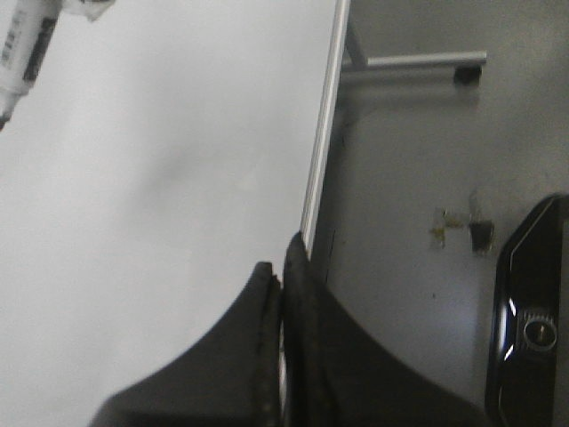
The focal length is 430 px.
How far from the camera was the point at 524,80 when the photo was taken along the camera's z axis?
3.435 feet

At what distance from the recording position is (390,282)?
3.327ft

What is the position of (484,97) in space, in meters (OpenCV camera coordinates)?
(0.484, -0.235, 1.070)

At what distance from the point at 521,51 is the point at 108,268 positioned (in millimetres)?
1112

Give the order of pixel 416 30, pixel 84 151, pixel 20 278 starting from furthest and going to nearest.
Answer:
pixel 416 30 > pixel 84 151 > pixel 20 278

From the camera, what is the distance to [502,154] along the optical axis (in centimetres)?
101.4

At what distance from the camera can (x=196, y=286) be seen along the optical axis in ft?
1.106

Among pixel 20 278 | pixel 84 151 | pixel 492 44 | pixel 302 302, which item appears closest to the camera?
pixel 302 302

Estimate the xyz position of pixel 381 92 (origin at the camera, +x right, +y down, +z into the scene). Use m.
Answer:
(0.260, -0.271, 1.175)

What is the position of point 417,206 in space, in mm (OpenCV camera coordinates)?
(317, 31, 1049)

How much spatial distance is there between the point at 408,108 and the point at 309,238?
833 millimetres

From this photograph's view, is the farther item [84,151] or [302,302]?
[84,151]

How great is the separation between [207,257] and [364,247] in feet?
2.514

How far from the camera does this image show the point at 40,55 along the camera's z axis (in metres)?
0.169

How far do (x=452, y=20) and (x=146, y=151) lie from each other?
1087mm

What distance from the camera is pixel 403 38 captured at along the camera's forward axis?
1200 millimetres

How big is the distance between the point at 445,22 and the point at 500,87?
0.798ft

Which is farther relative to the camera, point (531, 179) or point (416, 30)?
point (416, 30)

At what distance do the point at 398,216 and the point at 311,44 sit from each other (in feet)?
2.323

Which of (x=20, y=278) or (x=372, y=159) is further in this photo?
(x=372, y=159)

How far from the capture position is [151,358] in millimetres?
313

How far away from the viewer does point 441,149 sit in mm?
1070

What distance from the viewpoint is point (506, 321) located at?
831 mm
